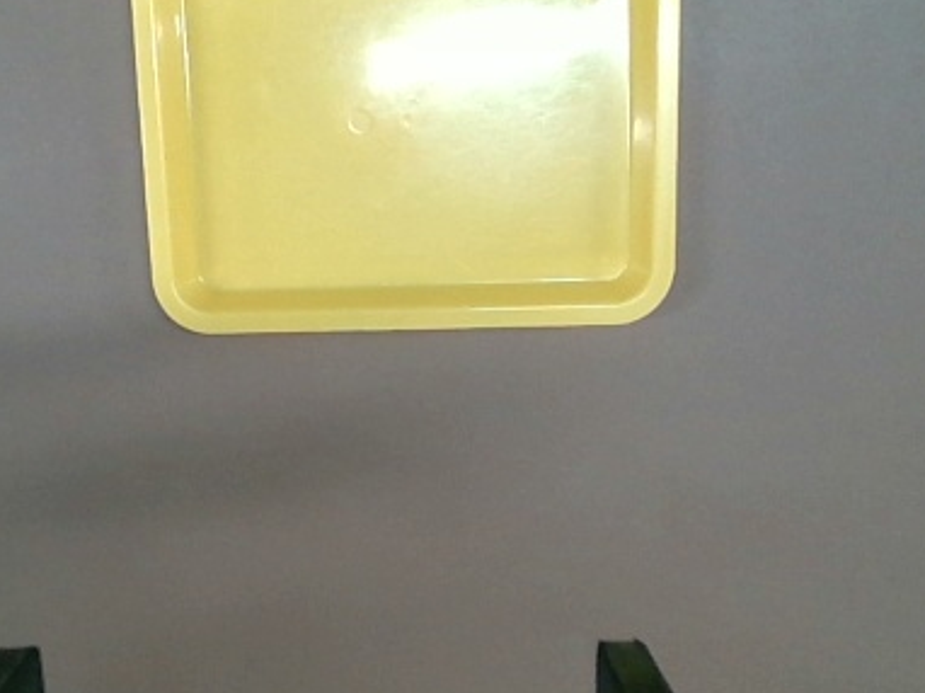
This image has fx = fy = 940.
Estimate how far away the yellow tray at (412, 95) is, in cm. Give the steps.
Physical span ≈ 33.4 cm
Opposite edges: (142, 116), (677, 103)
Span in pixels = √((677 - 142)² + (116 - 103)²) = 535 px
Distance from the camera = focal length · physical span / span in pixels = 940 · 33.4 / 535 = 58.7 cm
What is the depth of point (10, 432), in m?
0.659
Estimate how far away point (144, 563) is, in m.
0.671
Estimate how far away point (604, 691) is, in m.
0.150
